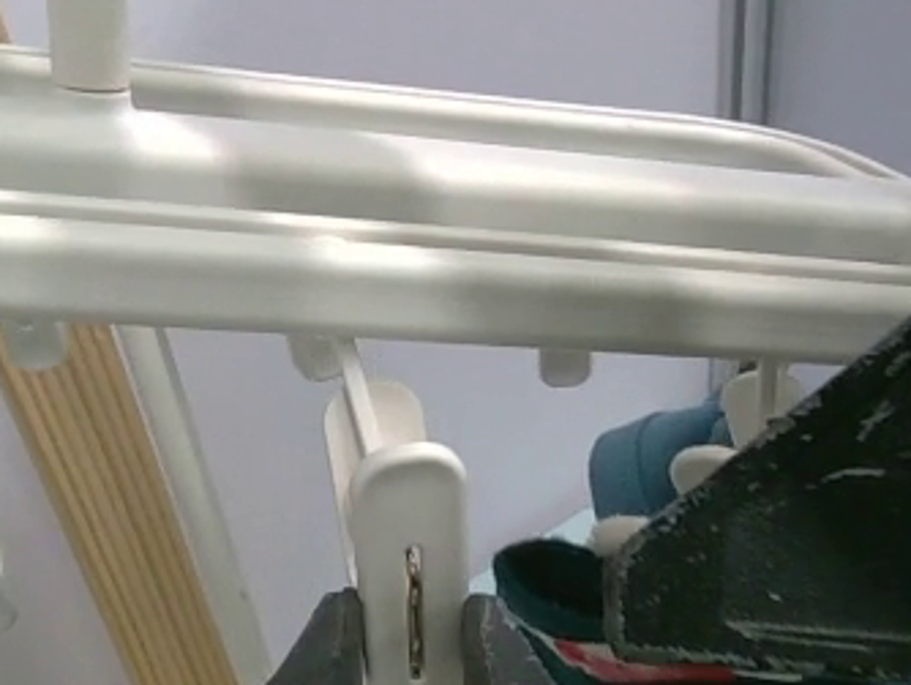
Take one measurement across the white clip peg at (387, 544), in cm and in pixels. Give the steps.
Real span ≈ 1.6 cm
Opposite edges: (346, 551), (465, 533)
Apparent span = √((465 − 346)² + (551 − 533)²) = 120 px
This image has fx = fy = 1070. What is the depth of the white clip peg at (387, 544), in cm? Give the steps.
Depth = focal length × real span ÷ apparent span = 1070 × 1.6 ÷ 120 = 14.3 cm
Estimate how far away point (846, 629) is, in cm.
10.0
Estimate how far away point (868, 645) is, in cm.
10.0
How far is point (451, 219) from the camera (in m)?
0.156
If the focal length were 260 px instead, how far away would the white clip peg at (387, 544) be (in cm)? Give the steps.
Depth = focal length × real span ÷ apparent span = 260 × 1.6 ÷ 120 = 3.5 cm
